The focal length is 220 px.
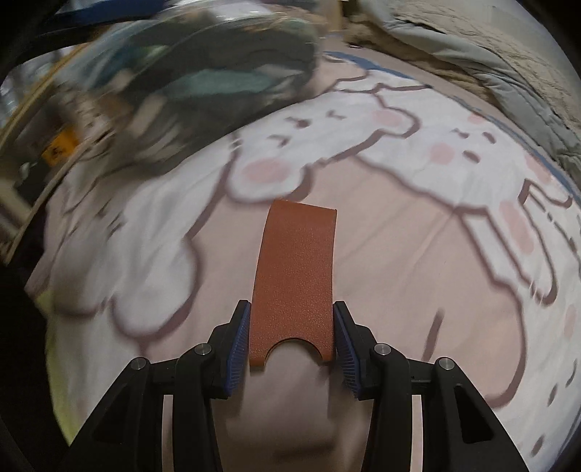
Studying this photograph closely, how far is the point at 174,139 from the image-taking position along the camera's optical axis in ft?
0.74

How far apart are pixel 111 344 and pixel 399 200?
0.884 ft

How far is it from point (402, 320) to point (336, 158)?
0.528ft

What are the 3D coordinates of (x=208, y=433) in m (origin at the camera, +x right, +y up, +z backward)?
(-0.023, -0.051, -0.043)

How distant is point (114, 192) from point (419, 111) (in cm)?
44.7

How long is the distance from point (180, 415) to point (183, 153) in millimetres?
292

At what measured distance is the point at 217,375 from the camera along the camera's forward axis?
67 millimetres

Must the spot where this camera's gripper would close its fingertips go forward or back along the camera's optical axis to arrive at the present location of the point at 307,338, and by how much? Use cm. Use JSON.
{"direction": "back", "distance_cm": 2.4}

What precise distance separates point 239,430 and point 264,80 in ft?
1.21

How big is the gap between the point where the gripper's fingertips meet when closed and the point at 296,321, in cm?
2.0

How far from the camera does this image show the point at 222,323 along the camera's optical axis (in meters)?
0.14

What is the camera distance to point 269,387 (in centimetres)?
11.1

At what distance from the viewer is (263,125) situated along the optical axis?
261 mm

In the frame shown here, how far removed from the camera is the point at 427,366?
0.220ft

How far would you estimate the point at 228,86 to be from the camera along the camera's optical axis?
0.722ft

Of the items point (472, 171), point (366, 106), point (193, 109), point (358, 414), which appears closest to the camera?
point (358, 414)

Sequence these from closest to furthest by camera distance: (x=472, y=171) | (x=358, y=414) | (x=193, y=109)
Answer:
1. (x=358, y=414)
2. (x=472, y=171)
3. (x=193, y=109)

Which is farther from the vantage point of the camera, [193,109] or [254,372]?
[193,109]

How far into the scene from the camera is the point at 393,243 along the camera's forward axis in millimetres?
152

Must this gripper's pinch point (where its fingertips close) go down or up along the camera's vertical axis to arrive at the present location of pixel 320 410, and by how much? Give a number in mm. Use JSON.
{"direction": "down", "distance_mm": 53}

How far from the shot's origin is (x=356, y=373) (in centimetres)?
7.0

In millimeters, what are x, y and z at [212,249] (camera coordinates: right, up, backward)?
(-62, 0, -167)

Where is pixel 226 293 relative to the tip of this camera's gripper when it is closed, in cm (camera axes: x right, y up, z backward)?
(-4.6, 0.7, -1.8)

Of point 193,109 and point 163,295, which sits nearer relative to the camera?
point 163,295

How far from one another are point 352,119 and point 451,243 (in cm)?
20.0

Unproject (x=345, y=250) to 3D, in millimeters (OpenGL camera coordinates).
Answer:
(37, -1, -153)
